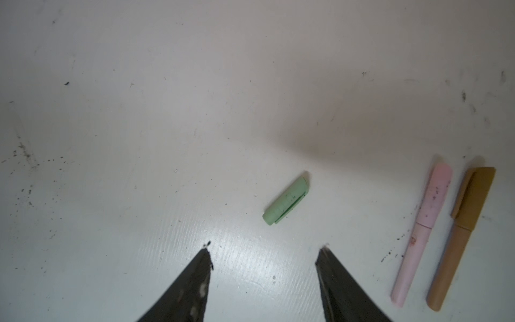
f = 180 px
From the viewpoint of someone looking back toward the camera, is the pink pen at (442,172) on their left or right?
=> left
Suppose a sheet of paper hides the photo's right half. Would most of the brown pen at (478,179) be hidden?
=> yes
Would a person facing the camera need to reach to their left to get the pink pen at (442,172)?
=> yes
